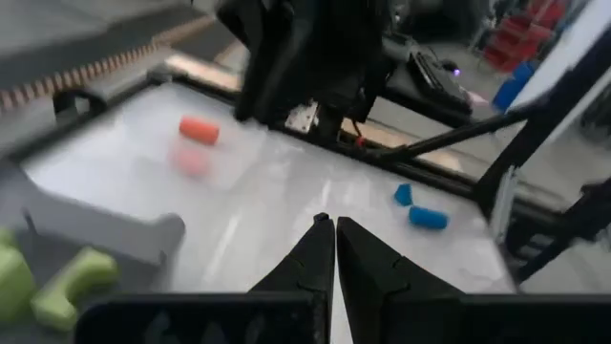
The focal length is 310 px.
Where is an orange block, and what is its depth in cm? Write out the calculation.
Position in the image: (199, 131)
Edge pixels: (179, 122), (218, 136)
Span in pixels = √((218 − 179)² + (136 − 122)²) = 41 px
Real span ≈ 6.6 cm
Distance = focal length × real span ÷ span in pixels = 310 × 6.6 ÷ 41 = 49.9 cm
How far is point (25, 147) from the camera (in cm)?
39.3
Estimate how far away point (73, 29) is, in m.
2.367
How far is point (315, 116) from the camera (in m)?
0.653
